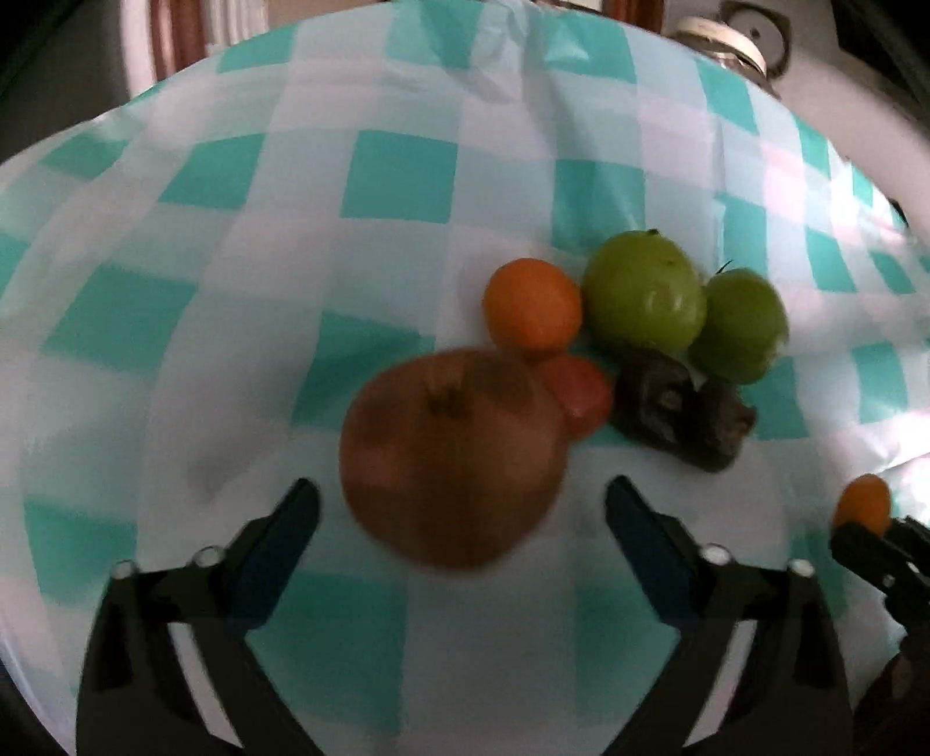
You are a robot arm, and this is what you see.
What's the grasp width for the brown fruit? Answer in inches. 2.3 in
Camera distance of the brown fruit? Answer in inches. 2.9 in
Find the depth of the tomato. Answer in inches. 5.0 in
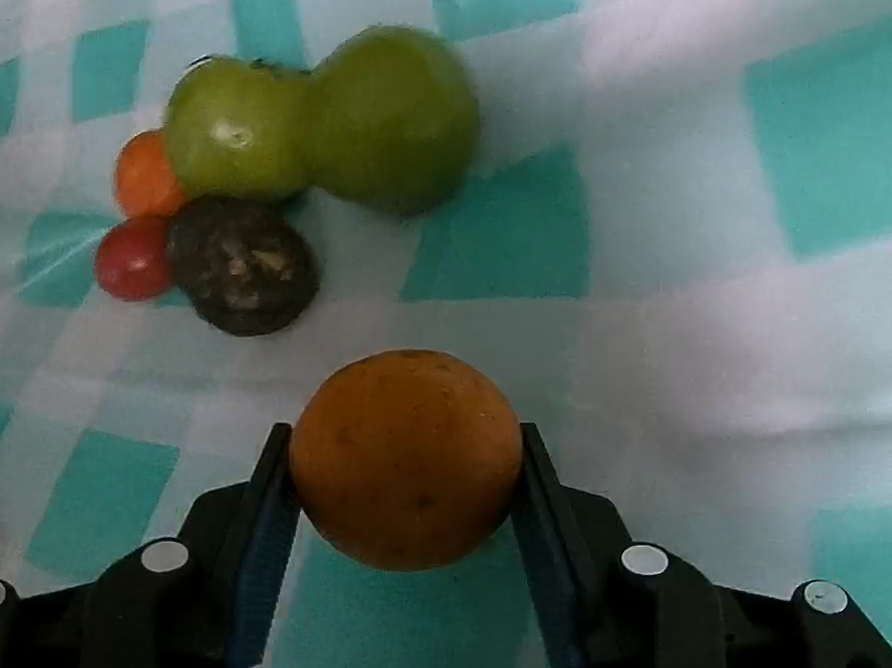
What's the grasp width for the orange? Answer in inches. 1.5 in
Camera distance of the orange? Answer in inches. 3.6 in
